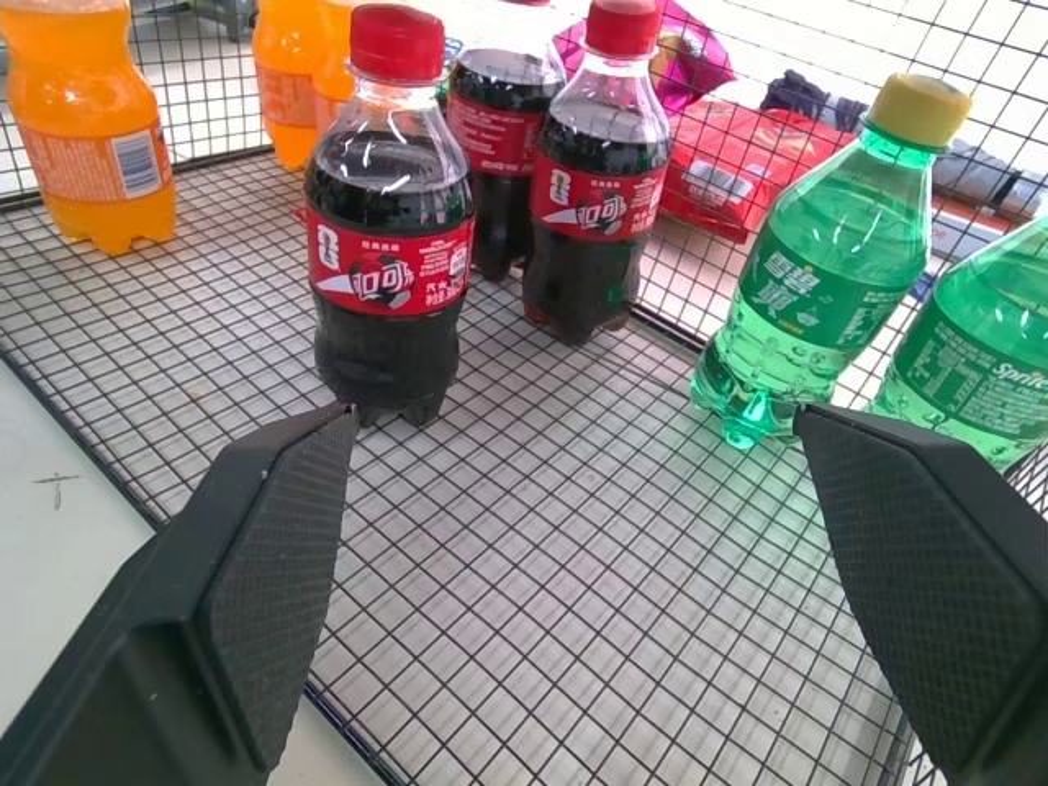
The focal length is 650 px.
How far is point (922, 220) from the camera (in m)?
0.239
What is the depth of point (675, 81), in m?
0.475
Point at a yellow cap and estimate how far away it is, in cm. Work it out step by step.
Pixel: (919, 112)
Edges: (880, 90), (956, 128)
Size in the image = √((956 − 880)² + (128 − 90)²) = 85 px
Actual size ≈ 2.8 cm
Distance from the camera = focal length × actual size / size in the image = 650 × 2.8 / 85 = 21.4 cm
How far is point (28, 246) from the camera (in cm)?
34.3
